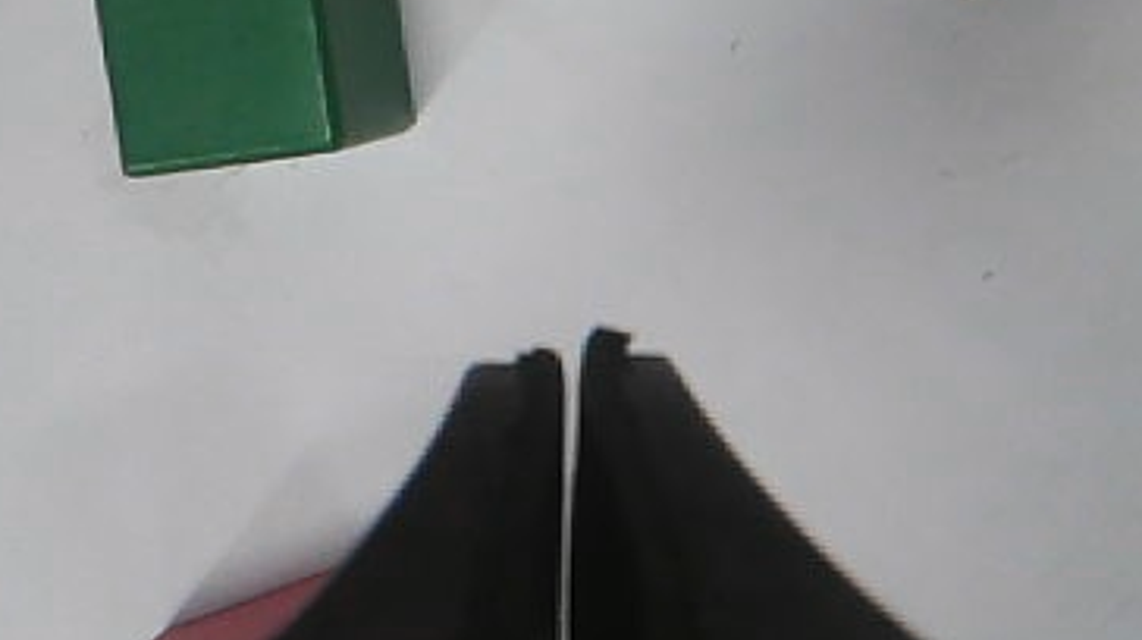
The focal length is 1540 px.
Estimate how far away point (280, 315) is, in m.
0.365
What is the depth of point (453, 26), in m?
0.349
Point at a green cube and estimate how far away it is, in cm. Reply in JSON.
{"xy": [252, 36], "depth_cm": 30.7}
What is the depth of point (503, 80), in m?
0.347
